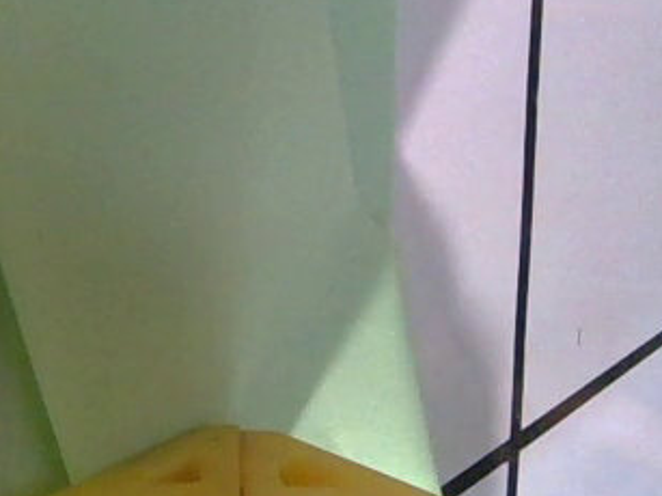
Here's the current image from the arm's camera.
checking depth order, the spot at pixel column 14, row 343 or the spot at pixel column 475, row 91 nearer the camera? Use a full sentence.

Looking at the spot at pixel column 14, row 343 and the spot at pixel column 475, row 91, the camera sits closer to the spot at pixel column 14, row 343.

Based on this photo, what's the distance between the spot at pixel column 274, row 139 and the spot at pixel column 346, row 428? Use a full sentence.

The 3D distance between the spot at pixel column 274, row 139 and the spot at pixel column 346, row 428 comes to 4.2 cm.

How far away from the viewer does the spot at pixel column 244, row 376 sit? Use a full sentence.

The spot at pixel column 244, row 376 lies at roughly 9.8 cm from the camera.

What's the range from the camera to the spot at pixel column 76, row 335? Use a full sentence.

From the viewpoint of this photo, the spot at pixel column 76, row 335 is 7.9 cm away.

